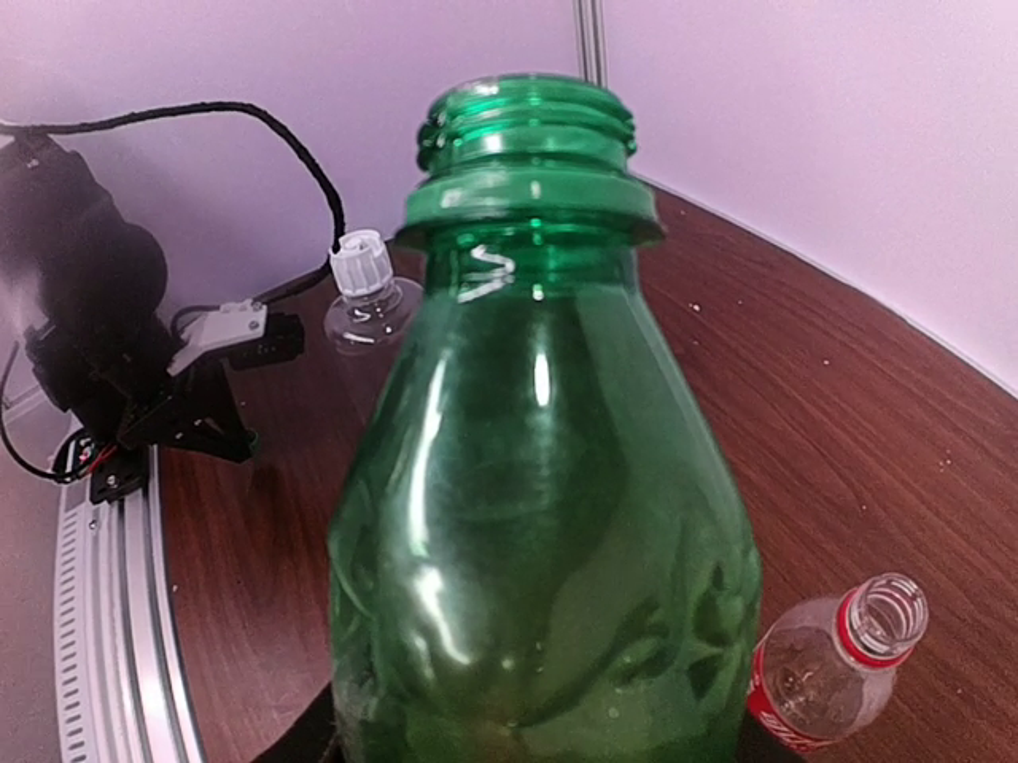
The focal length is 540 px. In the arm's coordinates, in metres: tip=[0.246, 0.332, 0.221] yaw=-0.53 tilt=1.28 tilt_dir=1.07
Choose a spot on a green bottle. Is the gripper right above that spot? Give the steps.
Green bottle: pixel (541, 477)
Spot straight below the gripper: (525, 667)
Offset right in the picture ~ 0.009 m
Offset up in the picture ~ 0.001 m
Picture right, in the arm's axes = (cos(yaw), sin(yaw)) = (cos(-0.53), sin(-0.53)) = (0.863, -0.506)
Picture up, in the arm's axes = (-sin(yaw), cos(yaw)) = (0.506, 0.863)
Move = offset right * picture right + offset up * picture up = 0.009 * (0.863, -0.506) + 0.001 * (0.506, 0.863) = (0.008, -0.004) m
Goal = tip + move = (0.246, 0.332) + (0.008, -0.004) = (0.254, 0.328) m
Length of the move = sqrt(0.008**2 + (-0.004)**2) = 0.009 m
Lined up (within 0.02 m)? 0.009 < 0.02, so yes
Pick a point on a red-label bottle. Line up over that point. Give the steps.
Red-label bottle: pixel (827, 676)
Spot straight below the gripper: (525, 667)
Offset right in the picture ~ 0.096 m
Offset up in the picture ~ 0.009 m
Picture right, in the arm's axes = (cos(yaw), sin(yaw)) = (cos(-0.53), sin(-0.53)) = (0.863, -0.506)
Picture up, in the arm's axes = (-sin(yaw), cos(yaw)) = (0.506, 0.863)
Move = offset right * picture right + offset up * picture up = 0.096 * (0.863, -0.506) + 0.009 * (0.506, 0.863) = (0.087, -0.041) m
Goal = tip + move = (0.246, 0.332) + (0.087, -0.041) = (0.333, 0.291) m
Length of the move = sqrt(0.087**2 + (-0.041)**2) = 0.096 m
Lined up to begin with (within 0.02 m)? 0.096 >= 0.02, so no
